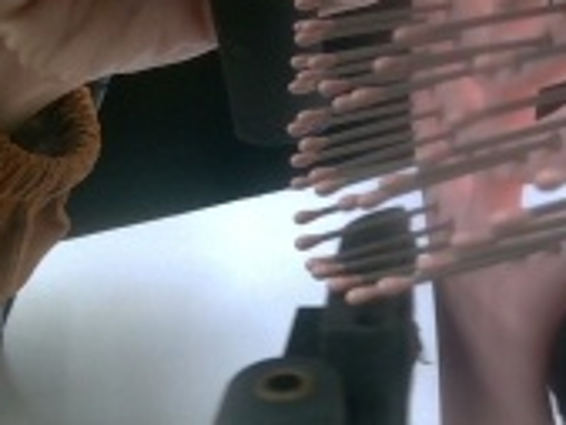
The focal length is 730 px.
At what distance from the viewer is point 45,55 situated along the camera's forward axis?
20.0 centimetres

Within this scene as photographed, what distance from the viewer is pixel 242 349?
344 mm

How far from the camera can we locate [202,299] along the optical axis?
0.40 m

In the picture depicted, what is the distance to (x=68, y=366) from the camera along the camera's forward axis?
0.37 metres

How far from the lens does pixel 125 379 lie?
13.66 inches

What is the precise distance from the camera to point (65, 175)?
25.6 centimetres

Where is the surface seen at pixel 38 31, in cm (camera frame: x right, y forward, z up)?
(-6.0, 19.7, 4.6)

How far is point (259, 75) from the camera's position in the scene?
0.553ft

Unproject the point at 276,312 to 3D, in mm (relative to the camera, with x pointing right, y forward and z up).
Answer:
(-2, 365, -50)

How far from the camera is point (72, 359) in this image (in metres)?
0.38

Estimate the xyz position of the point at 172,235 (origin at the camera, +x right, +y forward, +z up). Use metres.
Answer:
(-0.068, 0.488, -0.015)

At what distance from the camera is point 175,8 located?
0.631ft
